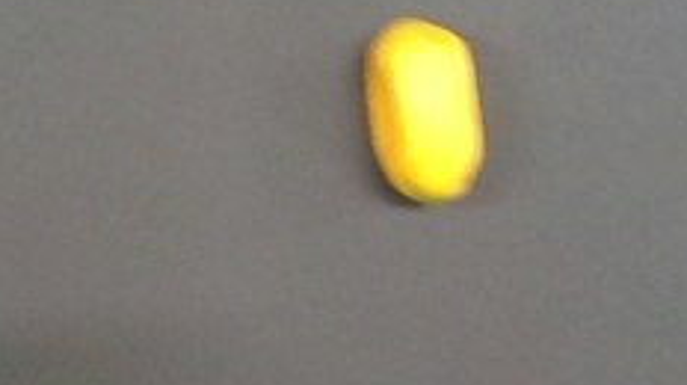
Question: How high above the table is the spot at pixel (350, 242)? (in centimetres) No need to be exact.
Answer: 0

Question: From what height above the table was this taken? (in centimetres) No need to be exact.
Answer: 54

